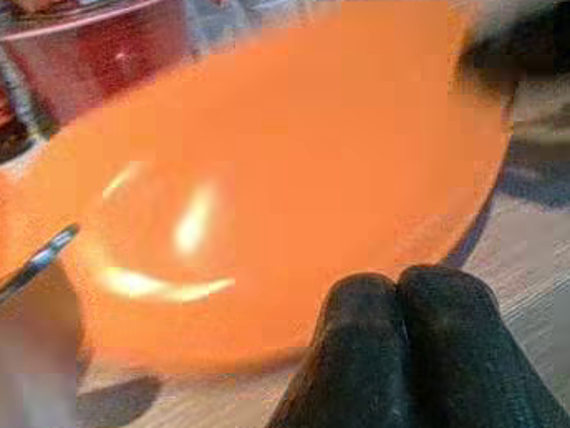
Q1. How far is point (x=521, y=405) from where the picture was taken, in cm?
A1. 6.3

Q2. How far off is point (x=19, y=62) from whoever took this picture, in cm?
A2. 42.7

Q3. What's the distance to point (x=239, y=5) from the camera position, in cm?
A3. 49.0

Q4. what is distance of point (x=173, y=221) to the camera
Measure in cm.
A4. 28.7

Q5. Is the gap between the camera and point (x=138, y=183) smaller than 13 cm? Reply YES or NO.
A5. NO.

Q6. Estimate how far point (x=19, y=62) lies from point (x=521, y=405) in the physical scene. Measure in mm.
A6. 424

